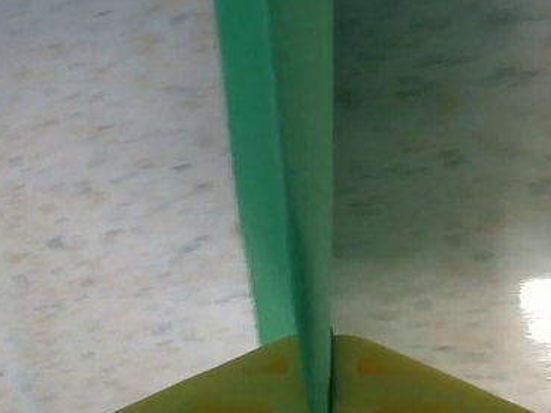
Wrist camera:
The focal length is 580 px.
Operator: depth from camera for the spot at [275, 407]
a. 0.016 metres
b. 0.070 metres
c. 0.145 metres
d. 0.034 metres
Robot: b
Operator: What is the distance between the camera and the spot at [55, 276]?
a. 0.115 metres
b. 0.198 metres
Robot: b
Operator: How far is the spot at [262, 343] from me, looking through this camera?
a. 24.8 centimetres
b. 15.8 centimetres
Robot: b
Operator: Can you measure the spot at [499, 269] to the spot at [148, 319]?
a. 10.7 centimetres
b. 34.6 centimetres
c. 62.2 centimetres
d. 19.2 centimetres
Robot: a
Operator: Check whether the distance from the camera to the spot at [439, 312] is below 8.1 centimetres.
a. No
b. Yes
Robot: a
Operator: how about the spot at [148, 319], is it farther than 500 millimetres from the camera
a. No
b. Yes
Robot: a
